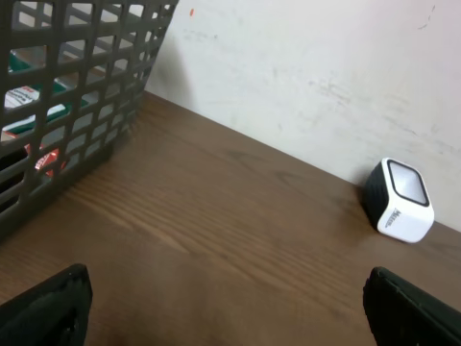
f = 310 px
From the jaws, how far left or right is the grey plastic basket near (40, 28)? Measure in inches. Return JSON. Positive means right.
Answer: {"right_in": -3.7}
What vertical correction in the tool frame aligns the tool tip with the grey plastic basket? Measure in inches. Return JSON. Positive means up.
Answer: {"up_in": 2.7}
how much further forward from the fingertips to the grey plastic basket
Measure in inches. Return JSON.
Answer: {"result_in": 4.0}
